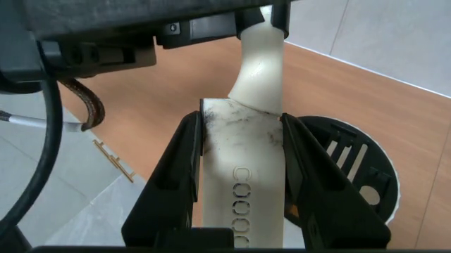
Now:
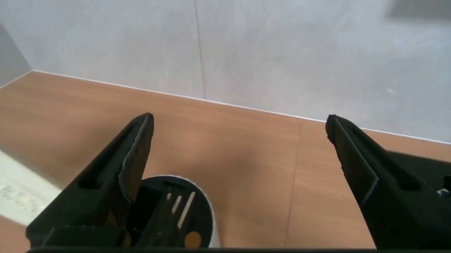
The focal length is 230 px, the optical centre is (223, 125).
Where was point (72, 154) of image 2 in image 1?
[189, 82]
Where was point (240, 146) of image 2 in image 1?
[367, 115]
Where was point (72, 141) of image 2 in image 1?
[189, 71]
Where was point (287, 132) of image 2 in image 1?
[433, 113]
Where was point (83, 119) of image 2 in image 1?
[198, 52]
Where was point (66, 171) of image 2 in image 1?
[184, 97]
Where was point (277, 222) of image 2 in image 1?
[410, 208]
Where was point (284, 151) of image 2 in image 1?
[425, 133]
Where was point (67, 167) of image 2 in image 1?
[184, 93]
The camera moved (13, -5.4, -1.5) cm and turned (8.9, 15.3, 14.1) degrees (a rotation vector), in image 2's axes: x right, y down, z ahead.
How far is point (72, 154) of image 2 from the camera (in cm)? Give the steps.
In image 1: (189, 82)
Lens distortion: small
With the camera's turn undone = (189, 82) rotated by (-8.9, -15.3, -14.1) degrees = (118, 134)
Parallax in x = 118 − 72 = 46 px
Pixels from centre = 118 − 223 = -105 px
Depth = (focal length × move right − pixels from centre × move ahead) / parallax = (230 × 13 − (-105) × (-1.5)) / 46 = (2990 − 157.5) / 46 = 2832.5 / 46 = 61.6 cm
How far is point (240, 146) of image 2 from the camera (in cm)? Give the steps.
In image 1: (367, 115)
Lens distortion: small
With the camera's turn undone = (367, 115) rotated by (-8.9, -15.3, -14.1) degrees = (291, 126)
Parallax in x = 291 − 240 = 51 px
Pixels from centre = 291 − 223 = 68 px
Depth = (focal length × move right − pixels from centre × move ahead) / parallax = (230 × 13 − 68 × (-1.5)) / 51 = (2990 − (-102)) / 51 = 3092 / 51 = 60.6 cm
